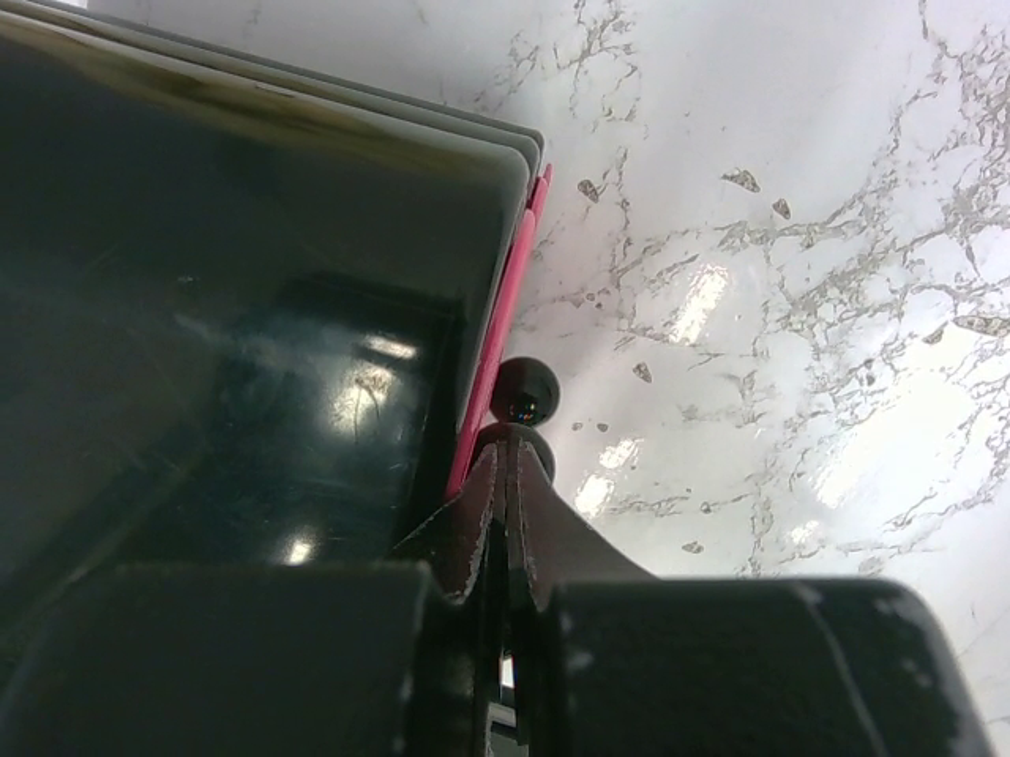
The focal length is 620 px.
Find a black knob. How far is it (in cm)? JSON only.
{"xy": [527, 390], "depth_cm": 24.3}
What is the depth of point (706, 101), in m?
0.240
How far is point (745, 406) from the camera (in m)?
0.289
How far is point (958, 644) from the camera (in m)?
0.336
